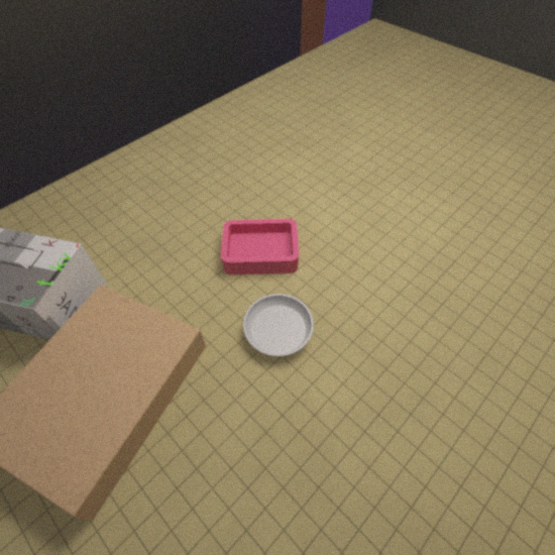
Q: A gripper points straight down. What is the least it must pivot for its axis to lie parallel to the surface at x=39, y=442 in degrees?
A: 90
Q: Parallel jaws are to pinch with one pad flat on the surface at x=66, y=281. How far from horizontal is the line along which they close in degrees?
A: 0
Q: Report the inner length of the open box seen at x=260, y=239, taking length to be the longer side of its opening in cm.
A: 7
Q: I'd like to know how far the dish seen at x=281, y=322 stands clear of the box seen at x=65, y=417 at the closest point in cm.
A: 4
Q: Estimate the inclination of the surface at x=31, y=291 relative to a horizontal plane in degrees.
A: 0
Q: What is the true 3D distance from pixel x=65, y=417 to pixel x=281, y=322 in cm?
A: 20
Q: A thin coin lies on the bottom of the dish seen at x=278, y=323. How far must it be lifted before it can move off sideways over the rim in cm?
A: 1
